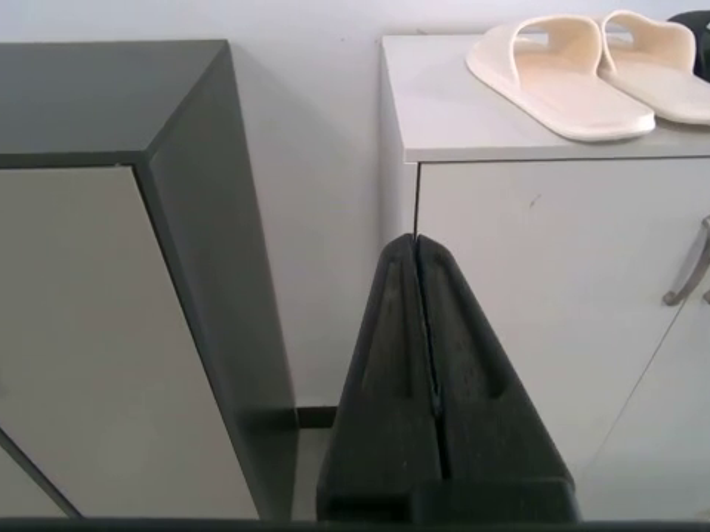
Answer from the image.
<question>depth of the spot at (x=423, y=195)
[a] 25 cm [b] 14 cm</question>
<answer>a</answer>
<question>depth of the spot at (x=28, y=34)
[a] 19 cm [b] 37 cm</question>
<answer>b</answer>
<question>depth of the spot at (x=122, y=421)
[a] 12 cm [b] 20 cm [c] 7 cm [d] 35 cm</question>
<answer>d</answer>
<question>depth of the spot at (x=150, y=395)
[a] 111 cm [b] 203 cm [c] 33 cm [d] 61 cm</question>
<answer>c</answer>
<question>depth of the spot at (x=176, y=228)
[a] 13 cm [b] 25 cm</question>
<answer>b</answer>
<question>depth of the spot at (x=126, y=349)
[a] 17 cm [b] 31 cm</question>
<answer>b</answer>
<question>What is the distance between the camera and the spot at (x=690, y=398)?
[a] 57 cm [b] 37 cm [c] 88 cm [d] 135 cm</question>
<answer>b</answer>
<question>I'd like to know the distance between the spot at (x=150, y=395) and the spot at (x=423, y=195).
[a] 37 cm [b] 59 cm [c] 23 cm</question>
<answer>c</answer>
